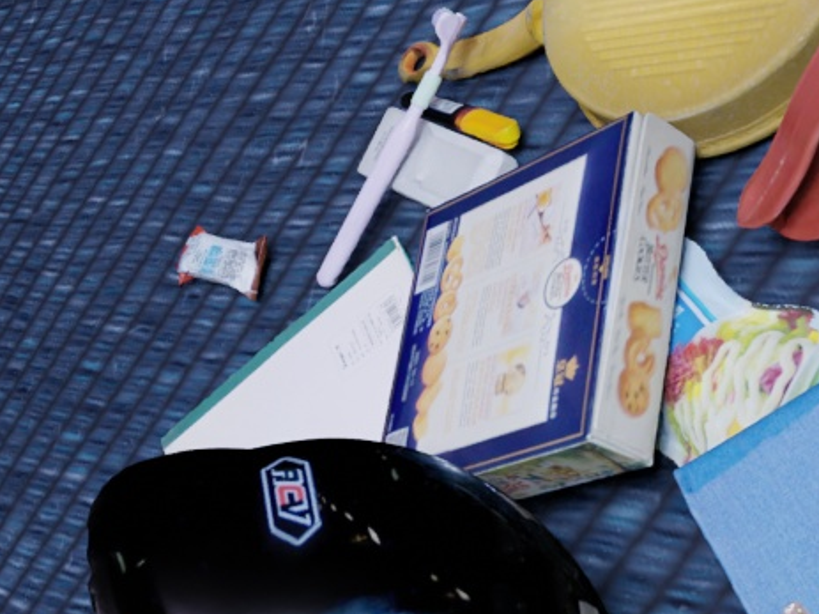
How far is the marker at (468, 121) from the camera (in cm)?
98.3
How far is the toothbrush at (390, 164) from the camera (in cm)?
98.9
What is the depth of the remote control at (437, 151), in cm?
99.1
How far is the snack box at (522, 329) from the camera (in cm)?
83.7
